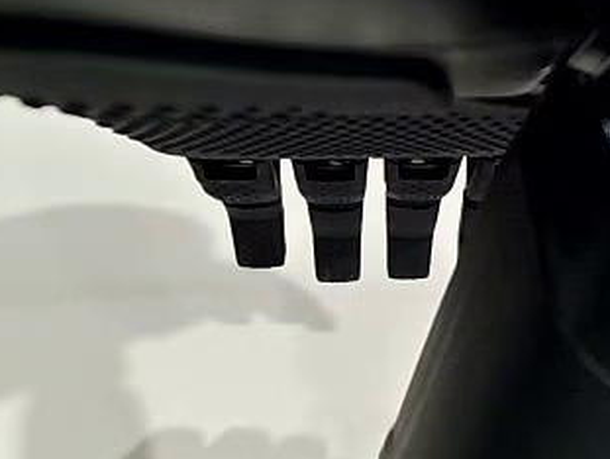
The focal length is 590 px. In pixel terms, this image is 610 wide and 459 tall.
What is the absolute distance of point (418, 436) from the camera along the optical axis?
78mm

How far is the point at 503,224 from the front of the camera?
67 millimetres

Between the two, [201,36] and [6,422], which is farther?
[6,422]

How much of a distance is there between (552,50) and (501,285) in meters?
0.026

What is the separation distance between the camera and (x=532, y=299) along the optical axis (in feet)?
0.196

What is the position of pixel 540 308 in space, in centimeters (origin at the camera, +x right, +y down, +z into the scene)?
(2.4, 0.8, 5.9)

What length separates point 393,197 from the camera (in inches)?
5.17

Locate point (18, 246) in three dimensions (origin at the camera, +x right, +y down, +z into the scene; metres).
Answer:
(-0.095, 0.005, 0.219)

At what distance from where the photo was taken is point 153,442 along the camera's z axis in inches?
8.25

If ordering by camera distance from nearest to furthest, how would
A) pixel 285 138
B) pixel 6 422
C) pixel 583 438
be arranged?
1. pixel 583 438
2. pixel 285 138
3. pixel 6 422

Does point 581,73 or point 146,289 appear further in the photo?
point 146,289

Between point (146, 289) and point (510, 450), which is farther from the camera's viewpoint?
point (146, 289)

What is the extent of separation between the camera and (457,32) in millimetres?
56

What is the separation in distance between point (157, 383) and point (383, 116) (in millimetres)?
165

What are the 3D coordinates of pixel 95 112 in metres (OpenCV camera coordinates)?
(-0.026, -0.015, 0.081)

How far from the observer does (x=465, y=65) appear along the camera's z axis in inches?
2.37

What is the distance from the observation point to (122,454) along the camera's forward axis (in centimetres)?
20.6

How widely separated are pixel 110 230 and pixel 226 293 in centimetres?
4.7

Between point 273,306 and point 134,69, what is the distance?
0.175m

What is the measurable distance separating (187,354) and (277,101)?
165mm

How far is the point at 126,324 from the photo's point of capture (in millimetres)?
220

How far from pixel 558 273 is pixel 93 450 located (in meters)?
0.185

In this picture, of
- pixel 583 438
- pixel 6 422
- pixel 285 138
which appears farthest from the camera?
pixel 6 422
